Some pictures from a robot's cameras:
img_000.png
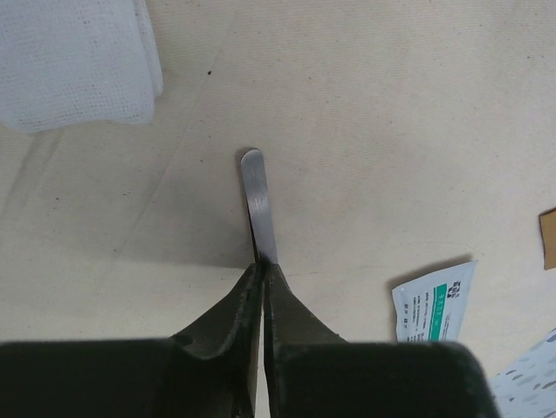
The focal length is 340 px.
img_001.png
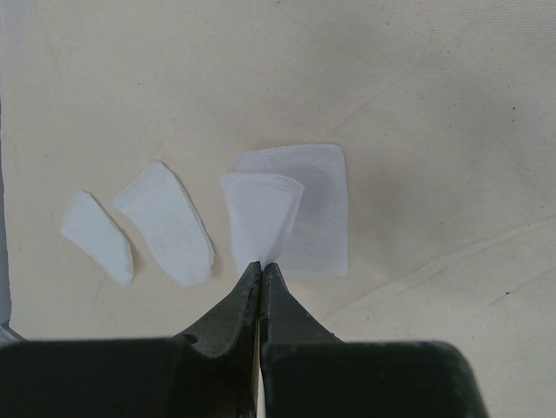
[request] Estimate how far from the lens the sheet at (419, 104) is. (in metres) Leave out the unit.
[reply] 0.129
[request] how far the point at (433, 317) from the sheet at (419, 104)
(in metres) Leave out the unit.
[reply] 0.102
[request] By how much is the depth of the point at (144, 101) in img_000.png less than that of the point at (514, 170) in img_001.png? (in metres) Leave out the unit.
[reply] 0.024
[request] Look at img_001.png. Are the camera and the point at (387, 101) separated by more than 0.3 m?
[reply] Nope
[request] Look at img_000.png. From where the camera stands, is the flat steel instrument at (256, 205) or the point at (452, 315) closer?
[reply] flat steel instrument at (256, 205)
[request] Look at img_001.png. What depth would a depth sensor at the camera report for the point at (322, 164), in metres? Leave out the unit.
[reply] 0.155
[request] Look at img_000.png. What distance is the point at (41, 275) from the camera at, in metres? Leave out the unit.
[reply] 0.131
